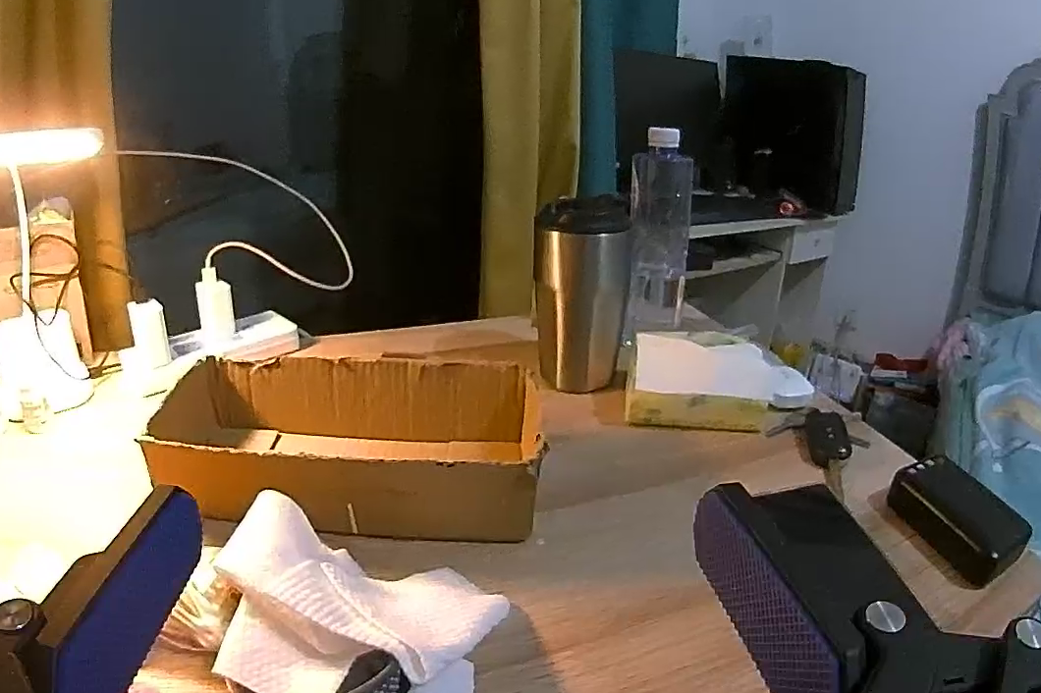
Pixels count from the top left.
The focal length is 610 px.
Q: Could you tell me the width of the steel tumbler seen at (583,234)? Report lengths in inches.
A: 3.2 in.
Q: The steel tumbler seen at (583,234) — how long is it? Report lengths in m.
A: 0.173 m.
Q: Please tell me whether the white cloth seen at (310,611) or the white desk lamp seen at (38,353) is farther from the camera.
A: The white desk lamp.
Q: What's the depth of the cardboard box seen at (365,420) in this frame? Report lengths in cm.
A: 46.5 cm.
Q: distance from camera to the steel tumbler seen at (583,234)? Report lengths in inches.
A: 19.1 in.
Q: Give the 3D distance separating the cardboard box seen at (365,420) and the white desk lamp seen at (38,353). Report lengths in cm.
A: 34.0 cm.
